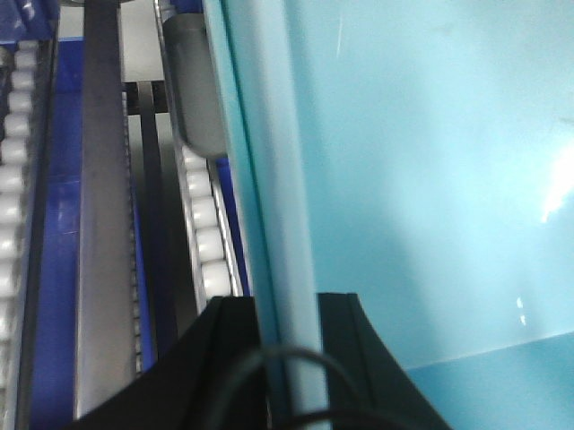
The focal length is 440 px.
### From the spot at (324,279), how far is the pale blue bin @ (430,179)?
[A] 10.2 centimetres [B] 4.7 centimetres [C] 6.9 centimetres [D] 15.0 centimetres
[C]

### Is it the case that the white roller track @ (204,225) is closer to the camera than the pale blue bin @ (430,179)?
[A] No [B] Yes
[A]

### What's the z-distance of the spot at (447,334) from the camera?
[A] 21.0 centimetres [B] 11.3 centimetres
[A]

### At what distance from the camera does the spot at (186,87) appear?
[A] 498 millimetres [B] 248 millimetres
[A]

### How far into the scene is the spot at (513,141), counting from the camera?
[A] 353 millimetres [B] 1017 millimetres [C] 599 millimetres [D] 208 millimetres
[D]

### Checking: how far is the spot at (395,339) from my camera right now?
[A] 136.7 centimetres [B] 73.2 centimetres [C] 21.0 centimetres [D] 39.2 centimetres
[C]

